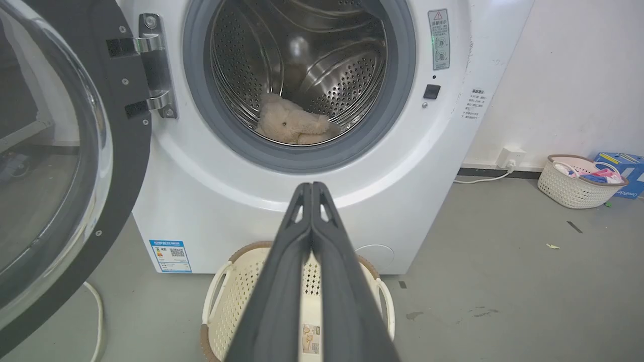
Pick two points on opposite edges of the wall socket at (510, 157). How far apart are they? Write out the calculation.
Physical span: about 11.0 cm
Edge pixels: (505, 169), (516, 146)
Span in pixels = sqrt((516 - 505)^2 + (169 - 146)^2) = 25 px
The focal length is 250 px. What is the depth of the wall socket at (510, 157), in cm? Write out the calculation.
Distance from the camera = focal length * physical span / span in pixels = 250 * 11.0 / 25 = 110.0 cm
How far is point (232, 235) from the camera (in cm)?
50.2
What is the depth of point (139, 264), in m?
0.598
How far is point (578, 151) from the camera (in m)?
1.120
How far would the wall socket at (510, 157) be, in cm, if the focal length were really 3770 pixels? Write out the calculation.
Distance from the camera = focal length * physical span / span in pixels = 3770 * 11.0 / 25 = 1658.8 cm
